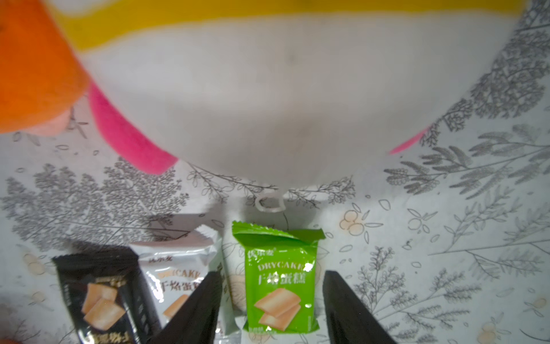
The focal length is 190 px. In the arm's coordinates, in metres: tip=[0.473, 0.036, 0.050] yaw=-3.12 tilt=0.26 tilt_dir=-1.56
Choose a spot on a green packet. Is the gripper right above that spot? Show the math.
Green packet: at (280, 279)
Spot straight below the gripper: (273, 259)
Error right in the image ≈ 0.005 m
Error up in the image ≈ -0.014 m
Image right, in the arm's axes = (cos(yaw), sin(yaw)) = (cos(-3.12), sin(-3.12)) = (-1.000, -0.022)
Image up, in the arm's axes = (-sin(yaw), cos(yaw)) = (0.022, -1.000)
Move = error right × image right + error up × image up = 0.005 × (-1.000, -0.022) + (-0.014) × (0.022, -1.000) = (-0.005, 0.014) m
New position = tip + move = (0.473, 0.036) + (-0.005, 0.014) = (0.468, 0.050) m
Length of the move = √((-0.005)² + 0.014²) = 0.015 m
Lined up (within 0.02 m)? 0.015 < 0.02, so yes
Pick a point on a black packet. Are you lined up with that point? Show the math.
Black packet: at (98, 297)
Spot straight below the gripper: (273, 259)
Error right in the image ≈ -0.111 m
Error up in the image ≈ -0.029 m
Image right, in the arm's axes = (cos(yaw), sin(yaw)) = (cos(-3.12), sin(-3.12)) = (-1.000, -0.022)
Image up, in the arm's axes = (-sin(yaw), cos(yaw)) = (0.022, -1.000)
Move = error right × image right + error up × image up = -0.111 × (-1.000, -0.022) + (-0.029) × (0.022, -1.000) = (0.110, 0.031) m
New position = tip + move = (0.473, 0.036) + (0.110, 0.031) = (0.583, 0.067) m
Length of the move = √(0.110² + 0.031²) = 0.114 m
Lined up (within 0.02 m)? 0.114 ≥ 0.02, so no
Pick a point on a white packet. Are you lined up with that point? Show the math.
White packet: at (178, 268)
Spot straight below the gripper: (273, 259)
Error right in the image ≈ -0.056 m
Error up in the image ≈ -0.007 m
Image right, in the arm's axes = (cos(yaw), sin(yaw)) = (cos(-3.12), sin(-3.12)) = (-1.000, -0.022)
Image up, in the arm's axes = (-sin(yaw), cos(yaw)) = (0.022, -1.000)
Move = error right × image right + error up × image up = -0.056 × (-1.000, -0.022) + (-0.007) × (0.022, -1.000) = (0.056, 0.008) m
New position = tip + move = (0.473, 0.036) + (0.056, 0.008) = (0.529, 0.044) m
Length of the move = √(0.056² + 0.008²) = 0.057 m
Lined up (within 0.02 m)? 0.057 ≥ 0.02, so no
